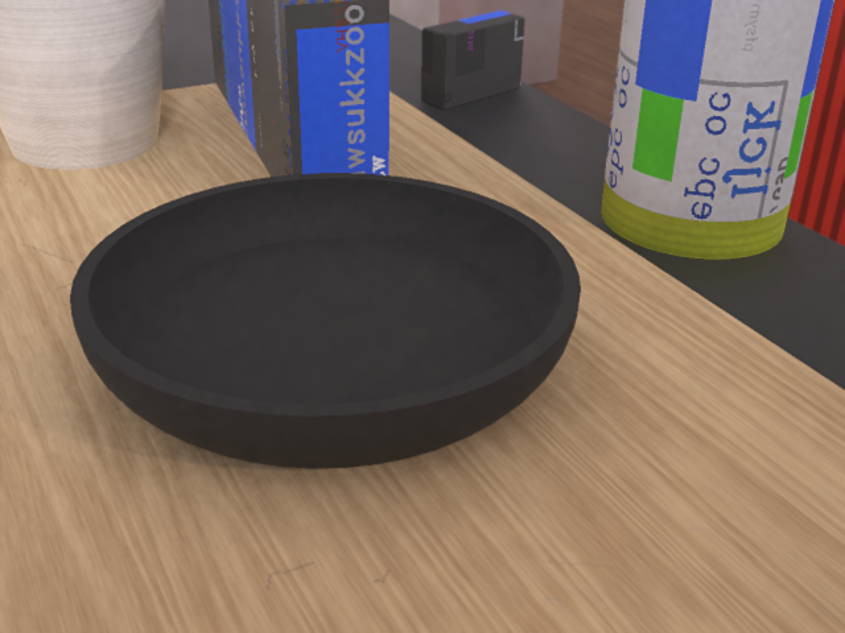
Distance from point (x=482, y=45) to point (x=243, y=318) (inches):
10
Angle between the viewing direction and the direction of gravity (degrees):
60
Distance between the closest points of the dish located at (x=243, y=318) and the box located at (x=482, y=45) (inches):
6
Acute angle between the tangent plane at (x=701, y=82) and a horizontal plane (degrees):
90
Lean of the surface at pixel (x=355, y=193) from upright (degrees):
7
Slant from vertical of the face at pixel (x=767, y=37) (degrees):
0
